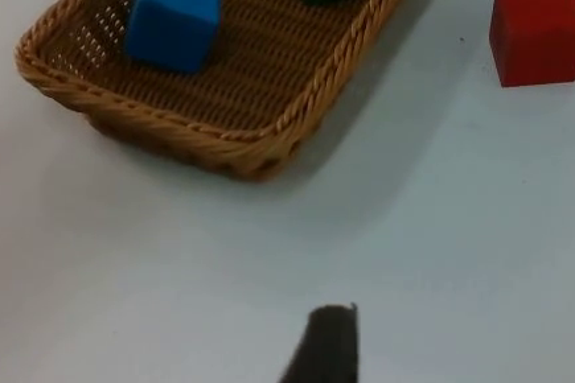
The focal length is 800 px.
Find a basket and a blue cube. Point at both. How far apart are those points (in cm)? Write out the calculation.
Basket: pixel (237, 118), depth ≈ 51.6 cm
Blue cube: pixel (175, 16), depth ≈ 50.5 cm
Difference in the image plane ≈ 7.4 cm
Depth difference = 51.6 - 50.5 = 1.1 cm
Straight-line distance = sqrt(difference in the image plane^2 + depth difference^2) = sqrt(7.4^2 + 1.1^2) = 7.5 cm
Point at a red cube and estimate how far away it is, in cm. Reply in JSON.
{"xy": [538, 23], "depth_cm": 50.1}
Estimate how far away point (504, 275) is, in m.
0.444
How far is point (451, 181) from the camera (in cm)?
48.8
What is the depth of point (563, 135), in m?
0.507
